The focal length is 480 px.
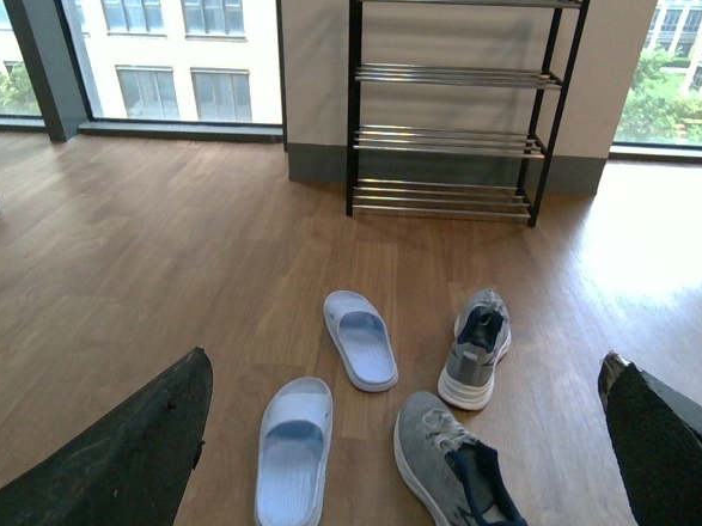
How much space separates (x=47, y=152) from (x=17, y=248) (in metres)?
0.754

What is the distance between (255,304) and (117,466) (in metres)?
0.879

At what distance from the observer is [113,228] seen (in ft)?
3.947

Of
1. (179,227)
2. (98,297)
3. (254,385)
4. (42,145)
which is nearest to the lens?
(254,385)

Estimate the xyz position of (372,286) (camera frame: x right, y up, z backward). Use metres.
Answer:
(0.044, -0.048, -0.981)

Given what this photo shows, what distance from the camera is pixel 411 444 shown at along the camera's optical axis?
62.0 cm

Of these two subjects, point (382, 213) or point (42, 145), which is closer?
point (382, 213)

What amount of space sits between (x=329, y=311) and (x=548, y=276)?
0.486 metres

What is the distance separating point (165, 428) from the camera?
79mm

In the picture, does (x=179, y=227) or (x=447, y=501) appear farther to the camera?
(x=179, y=227)

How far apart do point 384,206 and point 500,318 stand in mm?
630

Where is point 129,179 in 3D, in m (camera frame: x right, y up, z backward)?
(-0.687, 0.258, -1.487)

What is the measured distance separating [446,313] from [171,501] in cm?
84.5

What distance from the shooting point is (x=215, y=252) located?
1.100 metres

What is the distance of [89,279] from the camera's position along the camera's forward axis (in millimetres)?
1007

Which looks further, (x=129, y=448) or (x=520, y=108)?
(x=520, y=108)

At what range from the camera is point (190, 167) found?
157.3 cm

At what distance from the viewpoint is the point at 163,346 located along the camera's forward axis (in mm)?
832

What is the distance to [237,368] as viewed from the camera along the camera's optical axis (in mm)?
787

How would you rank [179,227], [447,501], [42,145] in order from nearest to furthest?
[447,501] → [179,227] → [42,145]

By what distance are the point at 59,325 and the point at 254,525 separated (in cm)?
55.3

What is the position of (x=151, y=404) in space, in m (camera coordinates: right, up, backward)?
(-0.033, -0.024, -0.080)

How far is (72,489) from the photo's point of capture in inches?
2.42
